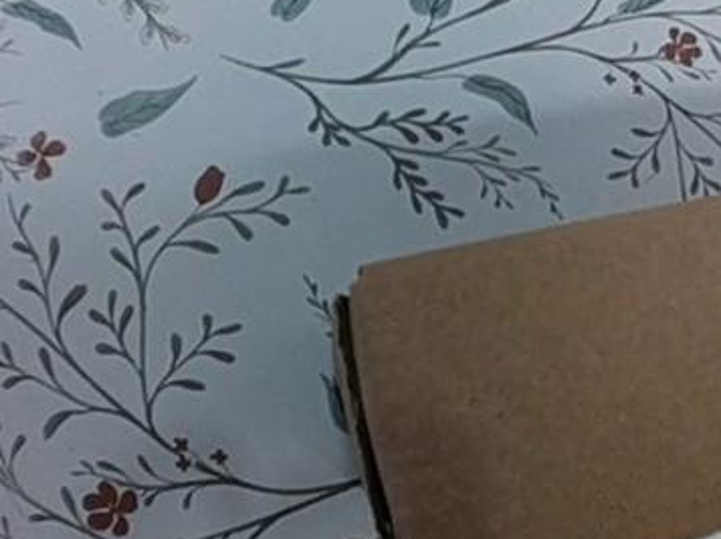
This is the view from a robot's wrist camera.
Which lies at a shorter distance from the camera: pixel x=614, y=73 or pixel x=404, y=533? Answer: pixel x=404, y=533
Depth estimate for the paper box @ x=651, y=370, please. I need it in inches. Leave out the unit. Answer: 3.5
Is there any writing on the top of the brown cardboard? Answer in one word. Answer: No
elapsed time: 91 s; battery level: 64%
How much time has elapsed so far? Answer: So far, 91 seconds have elapsed.
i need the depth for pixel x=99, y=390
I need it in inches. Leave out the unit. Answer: 7.2
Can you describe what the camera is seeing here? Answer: A plain brown cardboard object, which looks like a box, sits at the lower right. It rests on a pale surface printed with dark branches, blue-green leaves and small reddish flowers.
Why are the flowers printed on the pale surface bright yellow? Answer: They're reddish, not yellow.
